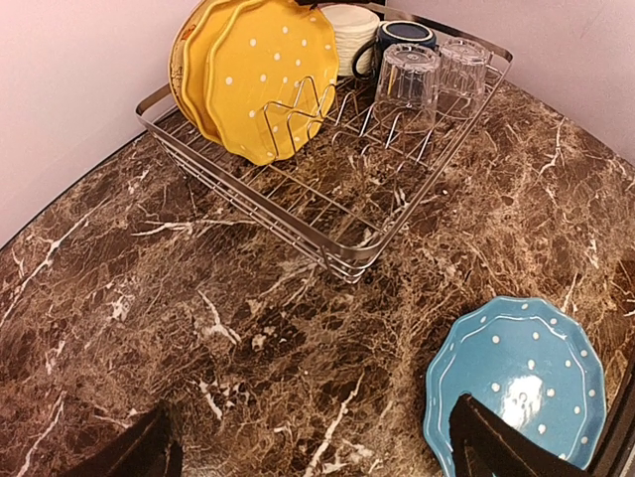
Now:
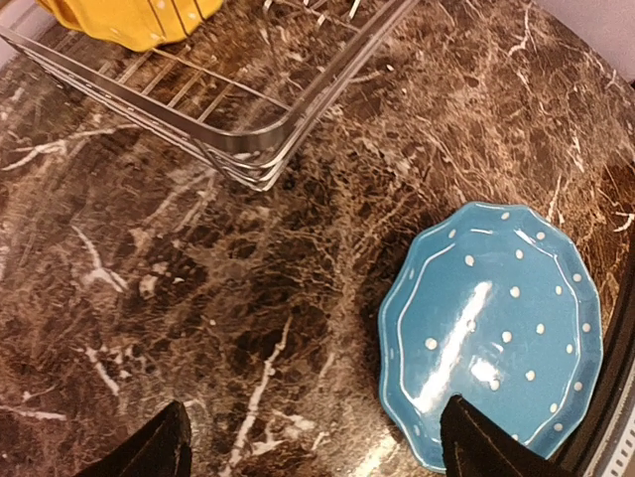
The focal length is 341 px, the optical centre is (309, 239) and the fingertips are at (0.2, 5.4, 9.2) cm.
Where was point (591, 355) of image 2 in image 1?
[596, 415]
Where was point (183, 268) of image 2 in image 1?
[287, 332]
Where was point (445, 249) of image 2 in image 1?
[478, 330]
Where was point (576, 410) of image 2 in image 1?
[582, 459]
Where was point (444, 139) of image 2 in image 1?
[482, 249]
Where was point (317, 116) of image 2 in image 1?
[394, 233]
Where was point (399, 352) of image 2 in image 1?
[439, 402]
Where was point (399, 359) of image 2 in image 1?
[438, 407]
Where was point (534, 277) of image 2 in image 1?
[547, 353]
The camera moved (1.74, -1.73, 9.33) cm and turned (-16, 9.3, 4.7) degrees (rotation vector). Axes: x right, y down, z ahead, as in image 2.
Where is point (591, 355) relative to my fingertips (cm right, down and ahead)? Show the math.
Same point in image 1: (596, 415)
Lens distortion: too large to triangulate
Estimated depth ~ 19.6 cm
Right of the camera ~ 22.6 cm
Down from the camera ~ 9.2 cm
Offset = (right, down, depth) - fingertips = (22.6, 9.2, 19.6) - (0.2, 5.4, 9.2) = (22.4, 3.8, 10.4) cm
Is that point where the fingertips would close? no
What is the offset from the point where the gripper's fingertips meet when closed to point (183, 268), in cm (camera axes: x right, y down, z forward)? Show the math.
Same point in image 1: (287, 332)
Lens distortion: too large to triangulate
Estimated depth ~ 21.6 cm
Right of the camera ~ -8.4 cm
Down from the camera ~ 1.9 cm
Offset = (right, down, depth) - fingertips = (-8.4, 1.9, 21.6) - (0.2, 5.4, 9.2) = (-8.6, -3.5, 12.4) cm
Is that point where the fingertips would close? no
